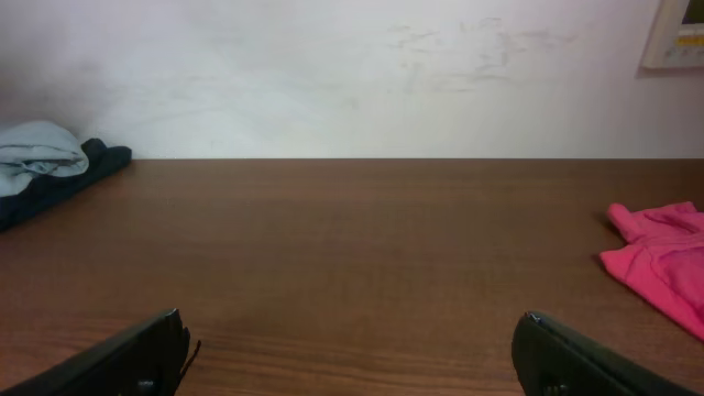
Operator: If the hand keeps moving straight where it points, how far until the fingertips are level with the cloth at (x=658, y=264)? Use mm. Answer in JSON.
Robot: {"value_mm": 205}
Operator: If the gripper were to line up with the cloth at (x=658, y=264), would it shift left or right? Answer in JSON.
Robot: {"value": "right"}
